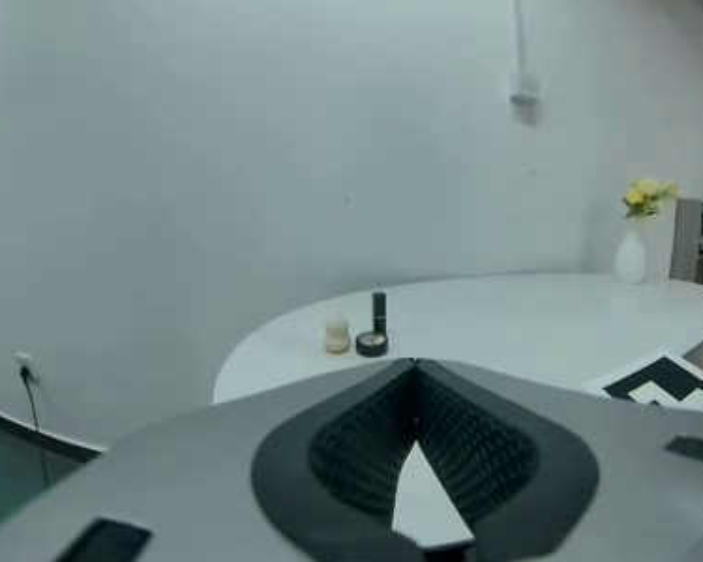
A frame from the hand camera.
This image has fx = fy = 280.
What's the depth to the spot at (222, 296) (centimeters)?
It's 75.7 cm away.
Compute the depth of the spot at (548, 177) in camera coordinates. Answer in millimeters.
I'd say 713 mm.
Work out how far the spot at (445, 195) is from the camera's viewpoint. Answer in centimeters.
It's roughly 71.5 cm from the lens.
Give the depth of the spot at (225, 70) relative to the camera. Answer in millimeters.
I'd say 600 mm.
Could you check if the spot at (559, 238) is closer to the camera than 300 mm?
No.
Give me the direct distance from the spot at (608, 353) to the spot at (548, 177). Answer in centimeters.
The distance is about 63.9 cm.
